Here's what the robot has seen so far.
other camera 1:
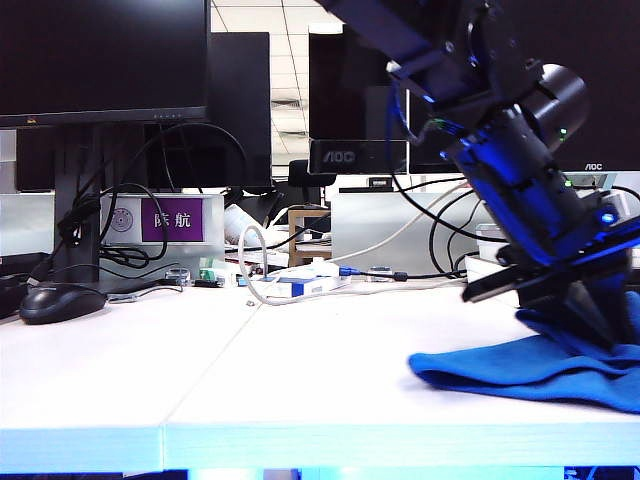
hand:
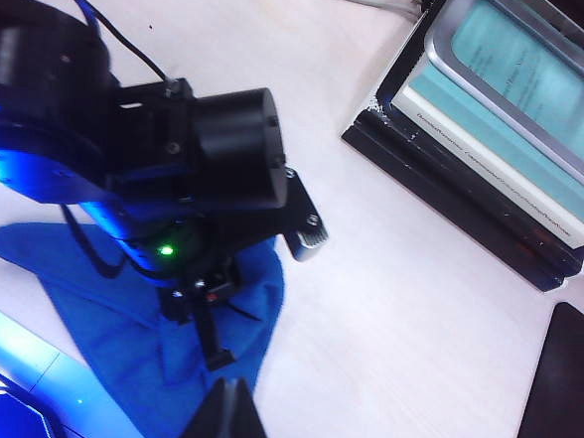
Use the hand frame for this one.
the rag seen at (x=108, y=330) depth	35.7 cm
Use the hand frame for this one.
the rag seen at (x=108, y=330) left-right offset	left: 12.4 cm
